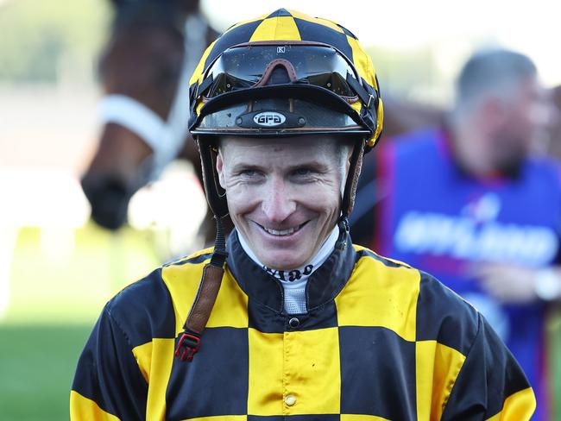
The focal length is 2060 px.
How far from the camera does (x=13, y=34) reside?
6737 centimetres

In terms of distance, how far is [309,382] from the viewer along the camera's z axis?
445cm

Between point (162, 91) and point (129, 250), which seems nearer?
point (162, 91)

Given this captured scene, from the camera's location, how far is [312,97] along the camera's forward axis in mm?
4414

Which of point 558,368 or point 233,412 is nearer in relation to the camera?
point 233,412

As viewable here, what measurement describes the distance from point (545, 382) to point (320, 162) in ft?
16.6

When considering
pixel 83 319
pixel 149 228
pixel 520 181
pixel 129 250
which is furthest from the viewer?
pixel 129 250

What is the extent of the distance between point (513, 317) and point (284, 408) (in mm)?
5094

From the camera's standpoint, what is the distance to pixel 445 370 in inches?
180

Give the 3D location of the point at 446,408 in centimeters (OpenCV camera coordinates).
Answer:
(37, 44, 454)

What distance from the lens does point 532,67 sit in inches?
382

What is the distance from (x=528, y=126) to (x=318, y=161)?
5095 mm

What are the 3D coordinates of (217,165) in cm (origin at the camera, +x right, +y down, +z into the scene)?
(-15, -11, 483)

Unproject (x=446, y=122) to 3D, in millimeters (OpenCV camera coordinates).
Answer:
(828, -441, 10266)

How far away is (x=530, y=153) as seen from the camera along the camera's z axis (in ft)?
31.9

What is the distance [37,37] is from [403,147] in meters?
61.1

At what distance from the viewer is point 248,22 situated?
4.84 m

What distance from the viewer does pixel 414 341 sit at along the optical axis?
4.59 m

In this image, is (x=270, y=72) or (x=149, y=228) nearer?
(x=270, y=72)

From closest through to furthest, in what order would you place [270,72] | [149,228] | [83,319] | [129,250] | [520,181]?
[270,72]
[520,181]
[149,228]
[83,319]
[129,250]

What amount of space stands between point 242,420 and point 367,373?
294 mm

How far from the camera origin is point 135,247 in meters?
39.9

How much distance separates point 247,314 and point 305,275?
18cm
